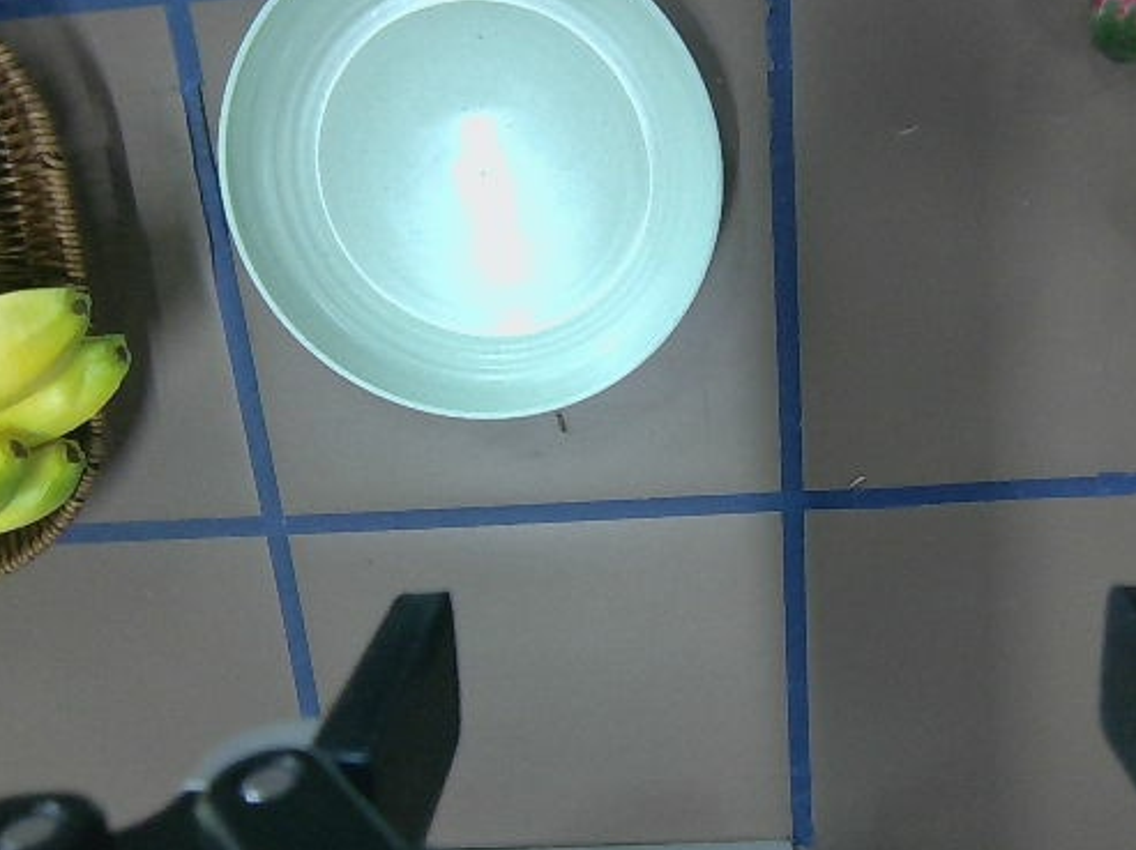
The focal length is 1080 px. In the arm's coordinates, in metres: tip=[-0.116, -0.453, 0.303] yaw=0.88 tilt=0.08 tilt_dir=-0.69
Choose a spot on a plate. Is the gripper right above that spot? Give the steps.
Plate: pixel (468, 150)
Spot straight below the gripper: (743, 233)
Gap right in the picture: about -0.110 m
Gap up in the picture: about 0.037 m
Picture right, in the arm's axes = (cos(yaw), sin(yaw)) = (cos(0.88), sin(0.88)) = (0.637, 0.771)
Picture up, in the arm's axes = (-sin(yaw), cos(yaw)) = (-0.771, 0.637)
Move = gap right * picture right + gap up * picture up = -0.110 * (0.637, 0.771) + 0.037 * (-0.771, 0.637) = (-0.099, -0.061) m
Goal = tip + move = (-0.116, -0.453) + (-0.099, -0.061) = (-0.215, -0.514) m
Length of the move = sqrt((-0.099)^2 + (-0.061)^2) = 0.116 m
Lined up (within 0.02 m)? 0.116 >= 0.02, so no
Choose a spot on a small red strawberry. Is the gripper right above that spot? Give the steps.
Small red strawberry: pixel (1134, 12)
Spot straight below the gripper: (743, 233)
Gap right in the picture: about 0.144 m
Gap up in the picture: about 0.084 m
Picture right, in the arm's axes = (cos(yaw), sin(yaw)) = (cos(0.88), sin(0.88)) = (0.637, 0.771)
Picture up, in the arm's axes = (-sin(yaw), cos(yaw)) = (-0.771, 0.637)
Move = gap right * picture right + gap up * picture up = 0.144 * (0.637, 0.771) + 0.084 * (-0.771, 0.637) = (0.027, 0.165) m
Goal = tip + move = (-0.116, -0.453) + (0.027, 0.165) = (-0.089, -0.288) m
Length of the move = sqrt(0.027^2 + 0.165^2) = 0.167 m
Lined up (within 0.02 m)? 0.167 >= 0.02, so no
